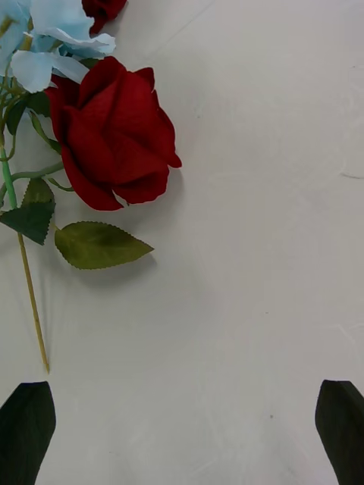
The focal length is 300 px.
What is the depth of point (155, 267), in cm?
21.7
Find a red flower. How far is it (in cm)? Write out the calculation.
Position in the image: (114, 139)
Edges: (94, 65), (135, 203)
Apparent size = sqrt((135 - 94)**2 + (203 - 65)**2) = 144 px
Actual size ~ 8.6 cm
Depth = focal length * actual size / apparent size = 300 * 8.6 / 144 = 17.9 cm
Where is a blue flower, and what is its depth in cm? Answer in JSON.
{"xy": [45, 46], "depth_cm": 16.7}
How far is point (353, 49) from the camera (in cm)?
19.2
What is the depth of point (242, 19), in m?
0.217
